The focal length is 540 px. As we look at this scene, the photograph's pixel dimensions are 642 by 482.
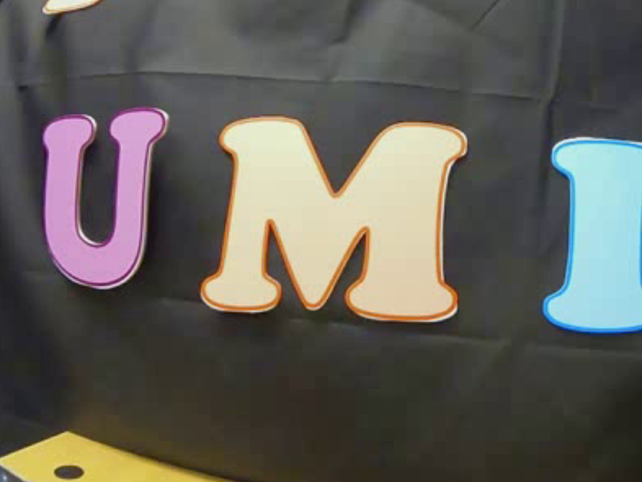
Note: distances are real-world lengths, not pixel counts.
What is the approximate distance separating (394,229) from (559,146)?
0.913ft

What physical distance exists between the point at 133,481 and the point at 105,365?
0.727ft

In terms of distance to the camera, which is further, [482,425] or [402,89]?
[402,89]

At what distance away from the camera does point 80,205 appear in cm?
84.8

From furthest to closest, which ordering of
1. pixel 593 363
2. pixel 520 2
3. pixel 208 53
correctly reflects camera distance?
pixel 208 53 > pixel 520 2 > pixel 593 363

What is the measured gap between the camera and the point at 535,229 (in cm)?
68.5

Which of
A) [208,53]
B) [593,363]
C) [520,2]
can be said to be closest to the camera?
[593,363]

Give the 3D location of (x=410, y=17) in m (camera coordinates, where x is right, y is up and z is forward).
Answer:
(0.114, 0.410, 0.769)

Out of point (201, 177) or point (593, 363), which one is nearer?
point (593, 363)

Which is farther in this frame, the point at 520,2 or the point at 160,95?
the point at 160,95

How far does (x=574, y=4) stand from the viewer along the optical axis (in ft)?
2.30

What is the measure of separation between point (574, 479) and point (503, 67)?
73.2 centimetres

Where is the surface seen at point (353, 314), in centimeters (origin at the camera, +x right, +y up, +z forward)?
(4.4, -11.6, 72.8)

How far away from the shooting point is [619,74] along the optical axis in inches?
26.47

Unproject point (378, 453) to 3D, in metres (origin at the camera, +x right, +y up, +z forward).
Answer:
(0.067, -0.355, 0.718)

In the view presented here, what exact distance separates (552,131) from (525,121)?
4.5 cm

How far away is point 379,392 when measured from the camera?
71.6 centimetres

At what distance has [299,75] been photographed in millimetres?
787

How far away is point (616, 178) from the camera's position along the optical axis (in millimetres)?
658

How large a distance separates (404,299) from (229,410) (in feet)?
1.14

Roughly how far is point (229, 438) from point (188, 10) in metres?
0.82

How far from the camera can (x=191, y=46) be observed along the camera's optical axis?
0.83 metres

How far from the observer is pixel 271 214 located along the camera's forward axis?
76.6cm
